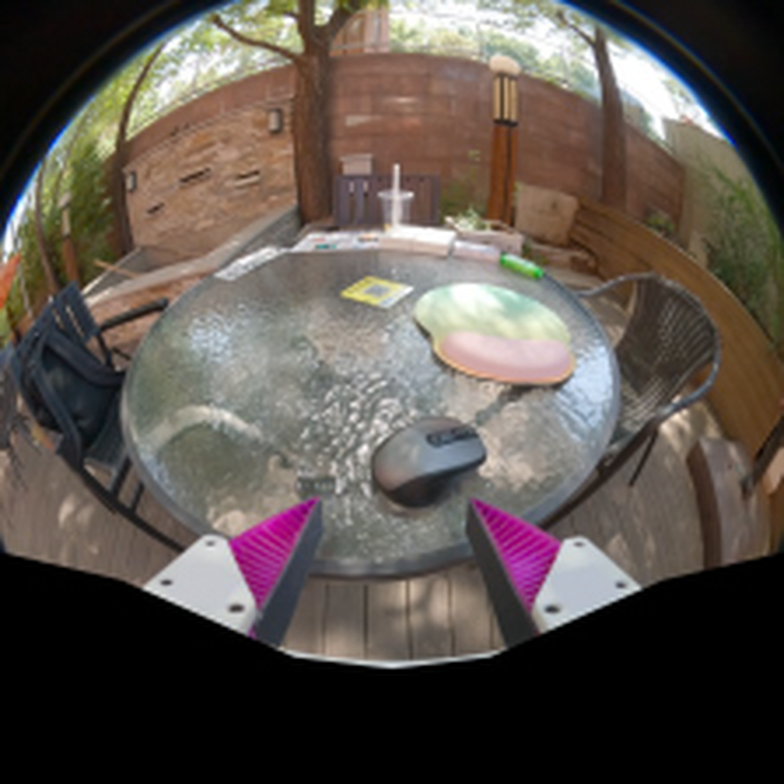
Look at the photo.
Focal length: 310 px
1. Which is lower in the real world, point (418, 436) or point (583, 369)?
point (583, 369)
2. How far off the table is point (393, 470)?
~0.026 metres
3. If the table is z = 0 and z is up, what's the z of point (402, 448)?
~0.032 metres
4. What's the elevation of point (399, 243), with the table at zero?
~0.016 metres
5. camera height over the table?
~0.214 metres
